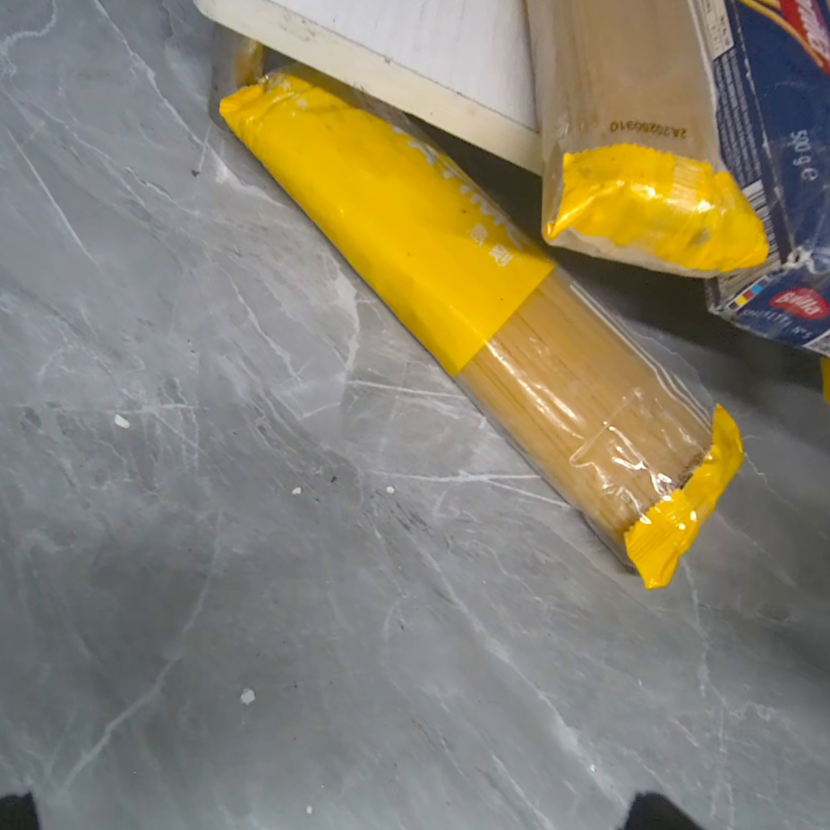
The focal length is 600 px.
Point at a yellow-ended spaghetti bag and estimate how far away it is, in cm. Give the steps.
Position in the image: (612, 427)
Endpoints: (280, 71), (705, 519)
Apparent size = √((705 - 280)² + (519 - 71)²) = 618 px
True size ≈ 25.4 cm
Depth = focal length · true size / apparent size = 600 · 25.4 / 618 = 24.7 cm
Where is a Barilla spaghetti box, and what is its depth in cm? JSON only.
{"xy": [827, 300], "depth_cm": 22.3}
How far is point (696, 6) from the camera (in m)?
0.232
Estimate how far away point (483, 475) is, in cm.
26.3
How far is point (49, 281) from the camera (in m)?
0.233
